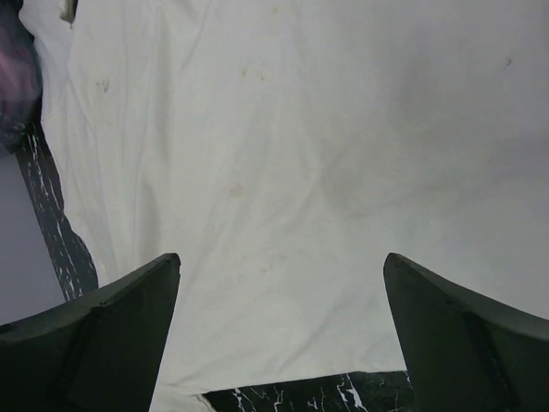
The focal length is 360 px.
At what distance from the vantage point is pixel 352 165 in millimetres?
231

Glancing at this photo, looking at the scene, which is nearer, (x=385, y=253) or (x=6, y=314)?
(x=385, y=253)

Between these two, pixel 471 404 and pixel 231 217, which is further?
pixel 231 217

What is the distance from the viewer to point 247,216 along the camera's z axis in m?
0.308

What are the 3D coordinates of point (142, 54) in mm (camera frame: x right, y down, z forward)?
(-131, -150, 364)

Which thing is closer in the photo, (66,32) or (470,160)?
(470,160)

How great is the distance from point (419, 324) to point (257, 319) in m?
0.238

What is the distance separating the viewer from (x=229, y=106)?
29.6 centimetres

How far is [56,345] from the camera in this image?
0.070 metres

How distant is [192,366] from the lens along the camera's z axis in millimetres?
433

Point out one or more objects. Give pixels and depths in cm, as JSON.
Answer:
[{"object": "t-shirt", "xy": [309, 129], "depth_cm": 24.7}]

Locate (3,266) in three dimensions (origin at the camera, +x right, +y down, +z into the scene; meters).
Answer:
(-0.535, 0.119, 0.720)

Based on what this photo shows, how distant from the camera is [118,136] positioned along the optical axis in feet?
1.413

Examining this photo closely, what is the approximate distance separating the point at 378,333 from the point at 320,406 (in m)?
0.104

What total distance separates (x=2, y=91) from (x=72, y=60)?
0.145 metres

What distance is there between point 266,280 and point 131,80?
0.834 feet

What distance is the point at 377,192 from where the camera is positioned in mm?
225

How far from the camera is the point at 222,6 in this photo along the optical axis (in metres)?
0.278
